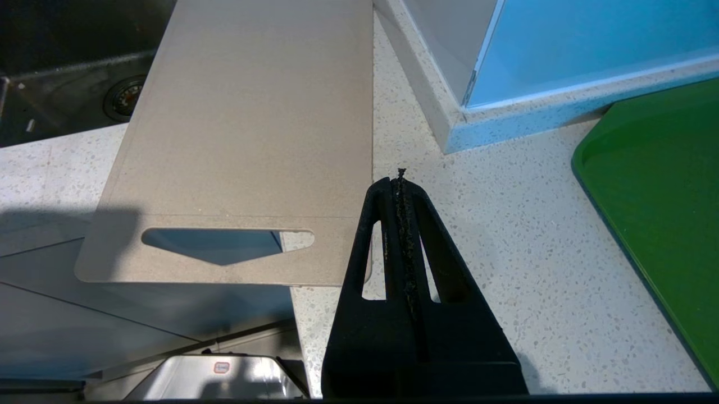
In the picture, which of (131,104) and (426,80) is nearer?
(426,80)

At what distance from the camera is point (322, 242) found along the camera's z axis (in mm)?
310

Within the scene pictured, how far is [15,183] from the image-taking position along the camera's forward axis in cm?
34.5

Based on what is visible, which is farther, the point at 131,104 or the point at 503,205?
the point at 131,104

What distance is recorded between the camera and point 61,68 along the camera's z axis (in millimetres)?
699

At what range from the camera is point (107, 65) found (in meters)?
0.708

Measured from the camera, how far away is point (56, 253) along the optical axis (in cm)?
39.2

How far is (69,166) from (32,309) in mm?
317

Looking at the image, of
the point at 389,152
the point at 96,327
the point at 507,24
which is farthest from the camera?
the point at 96,327

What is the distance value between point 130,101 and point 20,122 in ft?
0.640

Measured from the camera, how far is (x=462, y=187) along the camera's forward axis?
0.336 metres

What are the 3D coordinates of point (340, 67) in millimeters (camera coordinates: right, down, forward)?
(-25, -153, 403)

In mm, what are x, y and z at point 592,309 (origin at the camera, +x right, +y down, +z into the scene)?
(181, 84, 280)

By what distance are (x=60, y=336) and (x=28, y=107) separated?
43.7 centimetres

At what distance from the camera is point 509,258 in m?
0.302

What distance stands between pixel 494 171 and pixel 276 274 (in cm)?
22.2

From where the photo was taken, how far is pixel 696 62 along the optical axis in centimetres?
35.1

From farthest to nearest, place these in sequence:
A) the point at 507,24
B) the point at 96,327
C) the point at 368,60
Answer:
the point at 96,327 > the point at 368,60 > the point at 507,24

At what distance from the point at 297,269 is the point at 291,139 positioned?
0.439ft

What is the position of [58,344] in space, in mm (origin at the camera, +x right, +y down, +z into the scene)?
(-601, 280, 699)

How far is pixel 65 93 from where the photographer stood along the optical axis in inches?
26.96

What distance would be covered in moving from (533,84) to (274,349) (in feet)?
3.362

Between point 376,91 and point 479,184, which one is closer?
point 479,184
